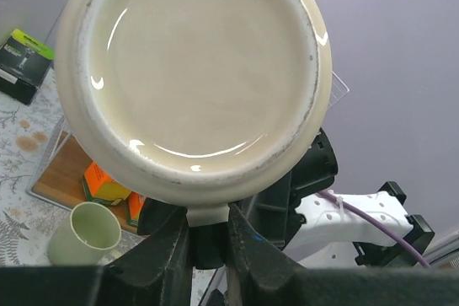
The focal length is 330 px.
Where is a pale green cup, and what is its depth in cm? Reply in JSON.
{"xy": [88, 233], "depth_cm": 57.3}
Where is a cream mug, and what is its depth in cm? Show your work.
Pixel: (194, 67)
Edge pixels: (59, 94), (328, 94)
Span in the image = 328 − 59 = 269 px
Actual span ≈ 7.9 cm
Depth = focal length × actual span / span in the image = 330 × 7.9 / 269 = 9.7 cm
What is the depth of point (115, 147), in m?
0.09
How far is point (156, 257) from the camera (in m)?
0.08
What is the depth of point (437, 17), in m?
0.63
